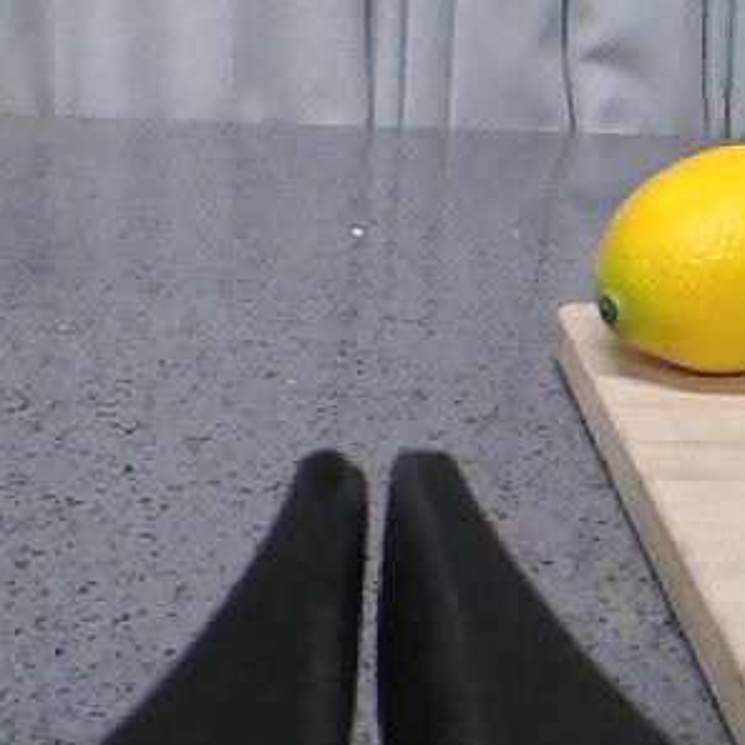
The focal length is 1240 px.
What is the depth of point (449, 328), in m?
0.450
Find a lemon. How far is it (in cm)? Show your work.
Position in the image: (731, 257)
Edges: (733, 144), (733, 373)
Size in pixels = 373 − 144 = 229 px
Actual size ≈ 6.9 cm
Depth = focal length × actual size ÷ size in pixels = 1240 × 6.9 ÷ 229 = 37.4 cm
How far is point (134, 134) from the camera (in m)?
0.697
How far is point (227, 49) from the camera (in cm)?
72.4
